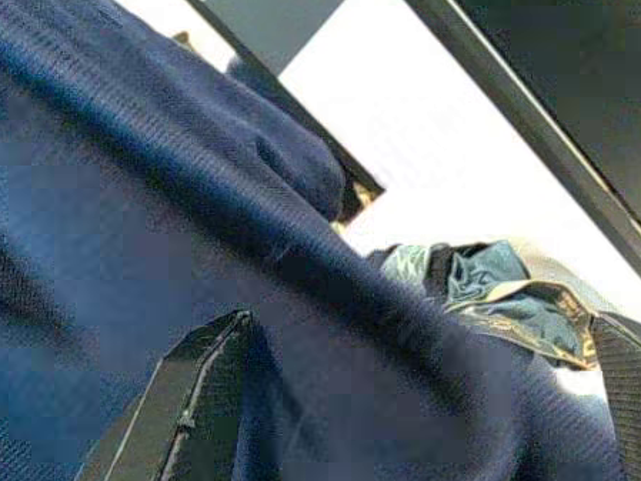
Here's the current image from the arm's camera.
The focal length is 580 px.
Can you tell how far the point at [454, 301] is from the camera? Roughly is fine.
About 24 inches
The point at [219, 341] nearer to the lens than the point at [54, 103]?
Yes
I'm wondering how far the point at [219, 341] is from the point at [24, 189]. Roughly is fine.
About 2 inches
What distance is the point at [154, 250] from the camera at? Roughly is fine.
About 4 inches
